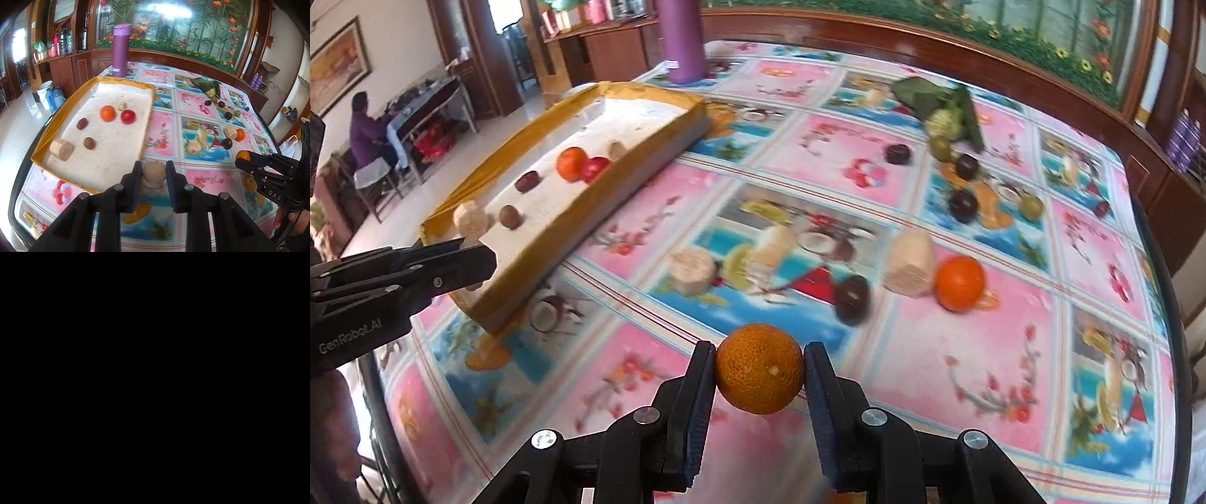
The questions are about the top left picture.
Question: Can you tell how far the dark red date-like fruit at 82,123 is from the camera?
Answer: 22.0 cm

Question: What's the camera depth reading for the tan cylinder block at 61,148?
Answer: 15.9 cm

Question: So how far is the dark red date-like fruit at 82,123 from the brown round fruit at 89,142?
Answer: 6.2 cm

